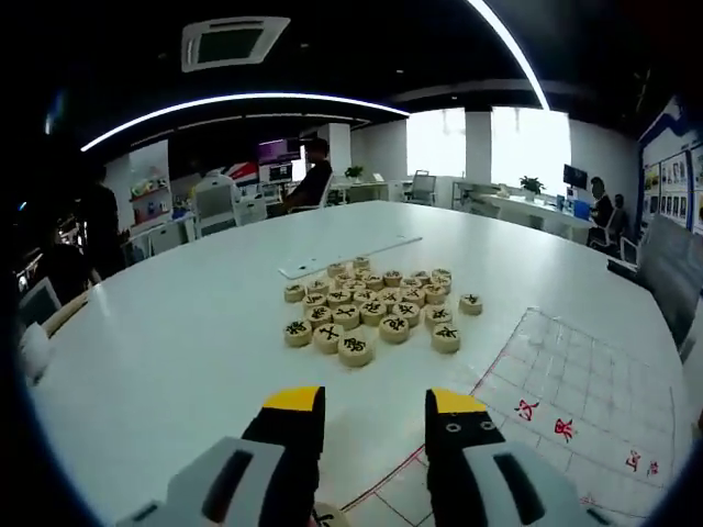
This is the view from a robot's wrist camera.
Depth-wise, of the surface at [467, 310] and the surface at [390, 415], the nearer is the surface at [390, 415].
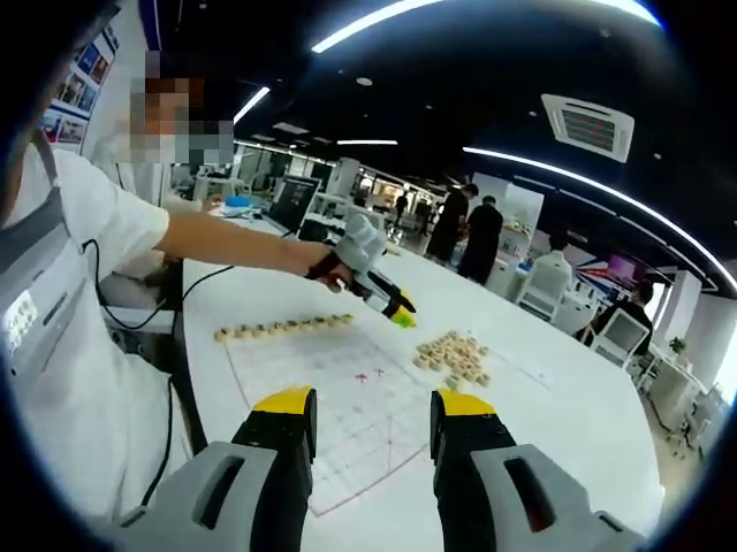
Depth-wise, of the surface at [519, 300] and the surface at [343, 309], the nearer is the surface at [343, 309].
